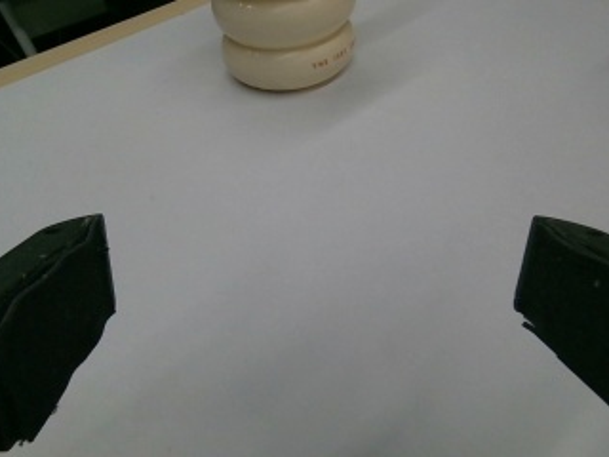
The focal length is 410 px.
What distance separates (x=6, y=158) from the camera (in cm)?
27.8

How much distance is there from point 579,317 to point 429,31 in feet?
1.111

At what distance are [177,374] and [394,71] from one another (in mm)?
262

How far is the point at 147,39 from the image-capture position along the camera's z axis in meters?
0.389

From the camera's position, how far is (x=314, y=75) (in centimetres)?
29.3

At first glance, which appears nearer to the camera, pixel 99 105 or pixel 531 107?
pixel 531 107

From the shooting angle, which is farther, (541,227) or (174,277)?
(174,277)

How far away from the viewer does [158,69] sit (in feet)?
1.139

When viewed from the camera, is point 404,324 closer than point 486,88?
Yes

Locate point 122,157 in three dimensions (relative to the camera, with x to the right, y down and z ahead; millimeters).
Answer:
(-122, -48, 270)

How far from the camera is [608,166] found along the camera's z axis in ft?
0.775

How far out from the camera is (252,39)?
0.275m

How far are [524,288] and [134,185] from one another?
0.224 meters

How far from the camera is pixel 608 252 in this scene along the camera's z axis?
0.076 meters

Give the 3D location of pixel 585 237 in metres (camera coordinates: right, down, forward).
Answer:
(0.054, 0.002, 0.082)

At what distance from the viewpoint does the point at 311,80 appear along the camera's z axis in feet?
0.969

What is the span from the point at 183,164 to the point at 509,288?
0.643 ft

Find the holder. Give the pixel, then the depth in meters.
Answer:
(290, 48), 0.279 meters
